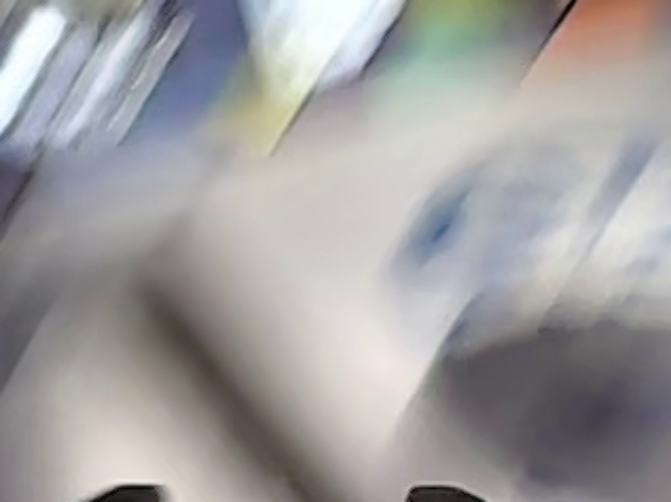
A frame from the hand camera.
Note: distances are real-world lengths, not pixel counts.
What is the distance between the spot at pixel (523, 310) and the spot at pixel (136, 473), measured point to point?
The actual distance between the spot at pixel (523, 310) and the spot at pixel (136, 473) is close to 0.095 meters.
What's the camera's distance to the spot at pixel (375, 32)?
Looking through the camera, the spot at pixel (375, 32) is about 0.422 meters away.
What depth would a depth sensor at the camera report for the spot at pixel (257, 323)?
From the viewpoint of this photo, the spot at pixel (257, 323) is 0.318 meters away.
How far back from the lens is the spot at pixel (288, 452)?
The estimated depth of the spot at pixel (288, 452) from the camera is 0.278 meters.
what depth is the spot at pixel (295, 276) at
Along the camera's viewing axis, the spot at pixel (295, 276) is 0.333 meters out.
How much is the distance from the spot at pixel (295, 276) to the spot at pixel (375, 32)?
The actual distance between the spot at pixel (295, 276) and the spot at pixel (375, 32) is close to 0.116 meters.
